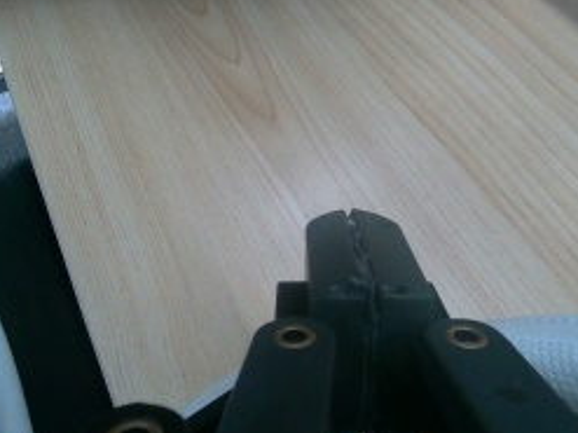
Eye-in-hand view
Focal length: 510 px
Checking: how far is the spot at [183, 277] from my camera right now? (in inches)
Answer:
approximately 7.4in
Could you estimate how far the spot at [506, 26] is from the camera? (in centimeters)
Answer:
approximately 24.4cm
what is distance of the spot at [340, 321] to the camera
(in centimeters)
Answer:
approximately 8.3cm
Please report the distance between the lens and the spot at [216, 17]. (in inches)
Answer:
approximately 10.1in
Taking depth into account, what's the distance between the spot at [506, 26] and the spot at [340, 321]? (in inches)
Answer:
approximately 8.6in
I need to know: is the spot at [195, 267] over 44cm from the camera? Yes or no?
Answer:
no
